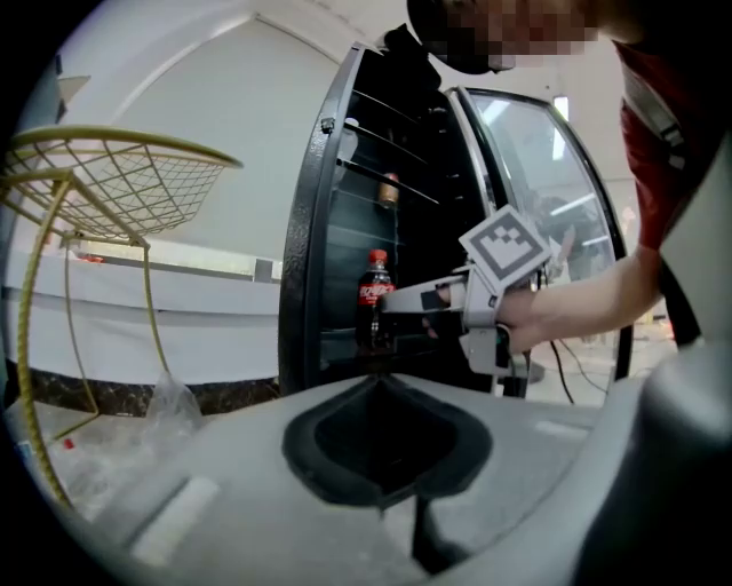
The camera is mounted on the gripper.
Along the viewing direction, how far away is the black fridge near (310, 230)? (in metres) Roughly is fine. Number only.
0.14
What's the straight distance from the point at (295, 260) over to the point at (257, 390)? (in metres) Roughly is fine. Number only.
0.52
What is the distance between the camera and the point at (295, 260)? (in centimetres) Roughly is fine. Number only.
14
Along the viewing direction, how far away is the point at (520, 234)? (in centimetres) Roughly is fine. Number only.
12
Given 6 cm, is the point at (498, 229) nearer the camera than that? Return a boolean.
false
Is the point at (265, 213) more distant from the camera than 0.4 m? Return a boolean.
true
